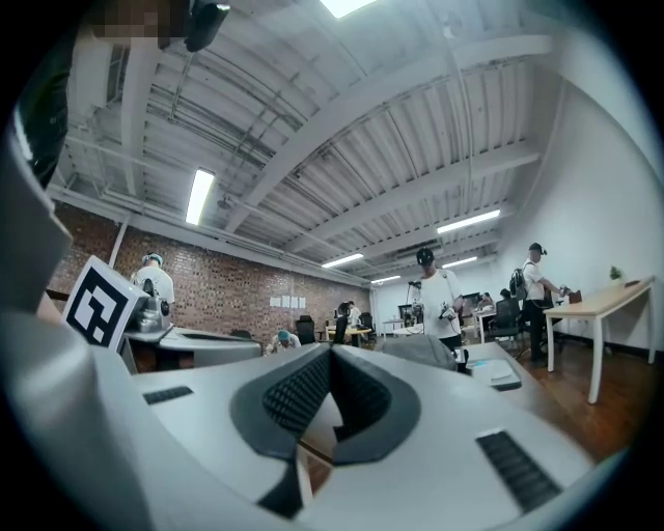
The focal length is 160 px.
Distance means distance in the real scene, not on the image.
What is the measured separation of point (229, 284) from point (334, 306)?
11.689 ft

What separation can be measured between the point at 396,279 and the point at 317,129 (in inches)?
217.65

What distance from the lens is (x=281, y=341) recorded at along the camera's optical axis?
2.47 m

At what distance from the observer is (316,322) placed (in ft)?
15.24

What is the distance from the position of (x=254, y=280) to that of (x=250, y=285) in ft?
0.53

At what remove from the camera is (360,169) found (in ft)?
6.70

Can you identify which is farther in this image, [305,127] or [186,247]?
[186,247]

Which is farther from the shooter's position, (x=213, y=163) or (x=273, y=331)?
(x=273, y=331)

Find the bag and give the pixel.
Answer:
(421, 351)

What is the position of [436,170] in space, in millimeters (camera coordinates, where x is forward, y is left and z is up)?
(1921, -1625, 1432)

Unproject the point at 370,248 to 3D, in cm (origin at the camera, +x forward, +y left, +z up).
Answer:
(435.8, -115.3, 43.6)

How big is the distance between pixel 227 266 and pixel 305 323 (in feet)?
7.30

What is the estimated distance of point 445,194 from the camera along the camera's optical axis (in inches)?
94.93

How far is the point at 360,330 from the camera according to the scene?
334.8 centimetres

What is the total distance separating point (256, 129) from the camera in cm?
134.1

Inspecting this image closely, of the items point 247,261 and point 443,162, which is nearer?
point 443,162

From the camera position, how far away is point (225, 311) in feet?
9.18

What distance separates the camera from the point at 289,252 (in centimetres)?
392.1
